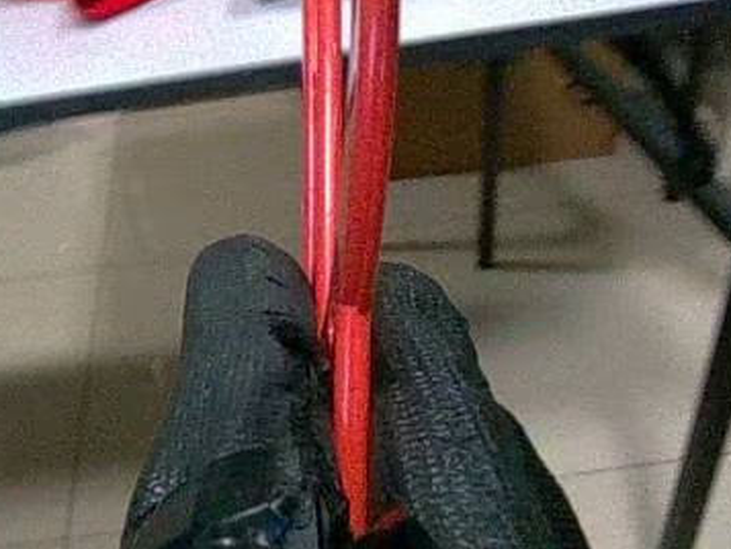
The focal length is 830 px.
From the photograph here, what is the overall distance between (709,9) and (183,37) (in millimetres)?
279

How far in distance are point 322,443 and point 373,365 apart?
1.3 centimetres

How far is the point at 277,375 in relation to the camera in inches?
2.62

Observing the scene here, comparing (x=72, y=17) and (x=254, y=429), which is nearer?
(x=254, y=429)

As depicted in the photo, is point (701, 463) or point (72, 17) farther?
point (701, 463)

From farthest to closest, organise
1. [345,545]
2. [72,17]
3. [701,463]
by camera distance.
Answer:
[701,463]
[72,17]
[345,545]

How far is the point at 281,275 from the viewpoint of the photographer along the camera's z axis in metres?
0.082

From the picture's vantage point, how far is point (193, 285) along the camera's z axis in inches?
3.30

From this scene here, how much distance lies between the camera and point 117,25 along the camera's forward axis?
0.471 m

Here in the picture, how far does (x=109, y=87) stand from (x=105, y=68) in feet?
0.069

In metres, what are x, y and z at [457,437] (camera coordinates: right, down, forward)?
(0.007, 0.012, 0.065)

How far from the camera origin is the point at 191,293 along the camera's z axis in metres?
0.083

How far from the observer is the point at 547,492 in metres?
0.065

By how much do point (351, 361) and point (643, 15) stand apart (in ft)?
1.384

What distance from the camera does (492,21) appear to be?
17.18 inches

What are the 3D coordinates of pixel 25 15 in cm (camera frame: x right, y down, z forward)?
(-21.7, -16.5, 49.7)

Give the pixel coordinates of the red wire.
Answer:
(330, 39)

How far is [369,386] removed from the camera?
7.3 cm
